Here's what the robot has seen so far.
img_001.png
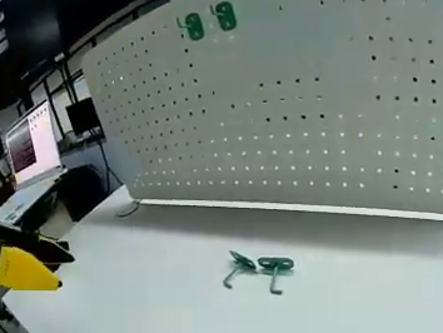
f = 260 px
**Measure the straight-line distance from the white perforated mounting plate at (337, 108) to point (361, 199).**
In the real scene, the white perforated mounting plate at (337, 108) and point (361, 199) are separated by 14.1 centimeters, point to point.

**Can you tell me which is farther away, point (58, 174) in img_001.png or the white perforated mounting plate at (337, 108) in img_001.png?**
Of point (58, 174) in img_001.png and the white perforated mounting plate at (337, 108) in img_001.png, the more remote from the camera is point (58, 174) in img_001.png.

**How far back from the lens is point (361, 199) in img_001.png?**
The camera is separated from point (361, 199) in img_001.png by 35.4 centimeters.

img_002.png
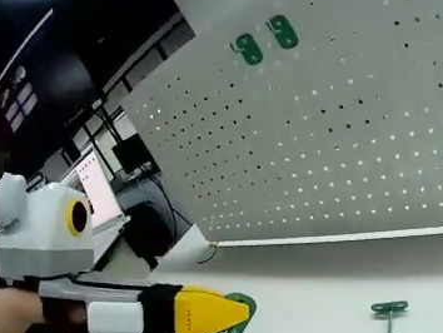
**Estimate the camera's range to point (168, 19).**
In this image, the depth of point (168, 19) is roughly 348.6 centimeters.

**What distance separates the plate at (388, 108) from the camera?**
The depth of the plate at (388, 108) is 26.1 centimeters.

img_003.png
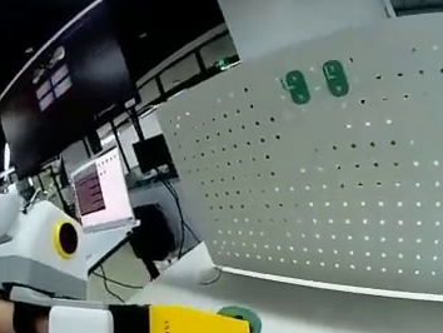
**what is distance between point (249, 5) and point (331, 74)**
Point (331, 74) lies at a distance from point (249, 5) of about 297.0 centimeters.

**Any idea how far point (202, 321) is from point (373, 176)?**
The vector from point (202, 321) to point (373, 176) has a length of 27.7 centimeters.

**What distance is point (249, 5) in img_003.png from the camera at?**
Point (249, 5) in img_003.png appears at a camera distance of 265.4 centimeters.

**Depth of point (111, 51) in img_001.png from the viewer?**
Point (111, 51) in img_001.png appears at a camera distance of 44.3 centimeters.

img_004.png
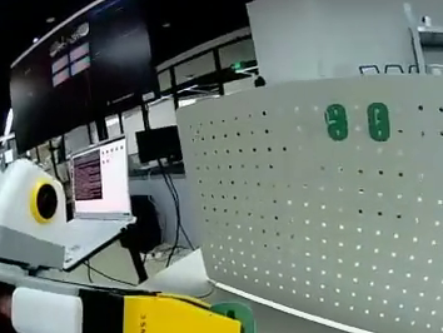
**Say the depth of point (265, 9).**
Along the camera's viewing axis, point (265, 9) is 270.0 centimeters out.

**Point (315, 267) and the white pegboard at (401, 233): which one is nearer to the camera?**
Looking at point (315, 267) and the white pegboard at (401, 233), the camera sits closer to the white pegboard at (401, 233).

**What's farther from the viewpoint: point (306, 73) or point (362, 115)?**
Checking point (306, 73) against point (362, 115), the farther from the camera turns out to be point (306, 73).

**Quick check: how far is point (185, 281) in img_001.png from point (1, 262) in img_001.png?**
The estimated distance from point (1, 262) in img_001.png to point (185, 281) in img_001.png is 24.7 centimeters.

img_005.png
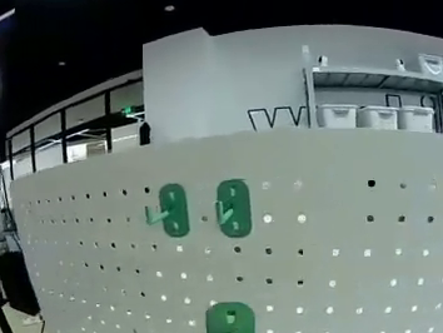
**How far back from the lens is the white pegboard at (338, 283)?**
The estimated depth of the white pegboard at (338, 283) from the camera is 17.4 centimeters.

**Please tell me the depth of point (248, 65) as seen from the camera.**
Point (248, 65) has a depth from the camera of 268.5 centimeters.

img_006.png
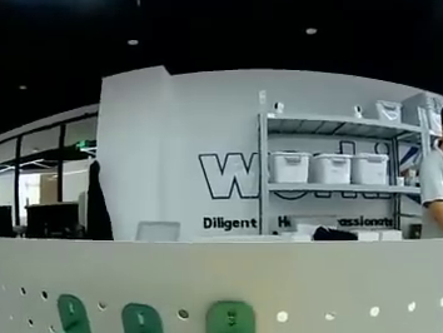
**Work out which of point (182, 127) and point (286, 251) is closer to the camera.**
Weighing point (182, 127) against point (286, 251) for camera distance, the nearer is point (286, 251).

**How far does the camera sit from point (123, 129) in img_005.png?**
From the look of it, point (123, 129) in img_005.png is 373.6 centimeters from the camera.

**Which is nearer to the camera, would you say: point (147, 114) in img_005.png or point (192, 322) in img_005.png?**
Between point (147, 114) in img_005.png and point (192, 322) in img_005.png, the one closer to the camera is point (192, 322) in img_005.png.

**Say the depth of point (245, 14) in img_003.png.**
Point (245, 14) in img_003.png lies at roughly 271.2 centimeters from the camera.

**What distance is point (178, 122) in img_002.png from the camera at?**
From the look of it, point (178, 122) in img_002.png is 44.9 centimeters from the camera.

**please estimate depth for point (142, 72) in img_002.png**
From the lens, point (142, 72) in img_002.png is about 427.7 centimeters away.

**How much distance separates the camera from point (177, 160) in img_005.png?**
The distance between the lens and point (177, 160) in img_005.png is 21.2 centimeters.

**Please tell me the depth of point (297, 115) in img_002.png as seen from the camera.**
Measured from the camera, point (297, 115) in img_002.png is 33.4 centimeters away.

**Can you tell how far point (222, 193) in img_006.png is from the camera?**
The scene depth at point (222, 193) in img_006.png is 265.5 centimeters.

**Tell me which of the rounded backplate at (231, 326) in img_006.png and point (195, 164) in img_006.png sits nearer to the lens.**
Between the rounded backplate at (231, 326) in img_006.png and point (195, 164) in img_006.png, the one that comes first in depth is the rounded backplate at (231, 326) in img_006.png.

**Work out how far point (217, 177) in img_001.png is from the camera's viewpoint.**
The z-distance from the camera to point (217, 177) in img_001.png is 46.5 centimeters.

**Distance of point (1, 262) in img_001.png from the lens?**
From the look of it, point (1, 262) in img_001.png is 12.2 centimeters from the camera.

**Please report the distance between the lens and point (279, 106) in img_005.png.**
In camera coordinates, point (279, 106) in img_005.png has a depth of 263.6 centimeters.

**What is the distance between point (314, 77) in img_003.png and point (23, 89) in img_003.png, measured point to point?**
The vector from point (314, 77) in img_003.png to point (23, 89) in img_003.png has a length of 88.9 centimeters.

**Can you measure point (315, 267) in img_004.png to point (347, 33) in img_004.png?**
The segment joining point (315, 267) in img_004.png and point (347, 33) in img_004.png has a length of 276.7 centimeters.

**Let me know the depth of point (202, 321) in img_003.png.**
The estimated depth of point (202, 321) in img_003.png from the camera is 10.2 centimeters.

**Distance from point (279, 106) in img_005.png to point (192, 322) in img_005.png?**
From point (192, 322) in img_005.png to point (279, 106) in img_005.png it is 261.1 centimeters.

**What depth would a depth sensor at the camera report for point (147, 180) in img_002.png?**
The distance between the lens and point (147, 180) in img_002.png is 265.2 centimeters.

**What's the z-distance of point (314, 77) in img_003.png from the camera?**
The camera's distance to point (314, 77) in img_003.png comes out to 30.1 centimeters.

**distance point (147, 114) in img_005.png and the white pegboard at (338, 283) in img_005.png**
distance from point (147, 114) in img_005.png to the white pegboard at (338, 283) in img_005.png is roughly 292.8 centimeters

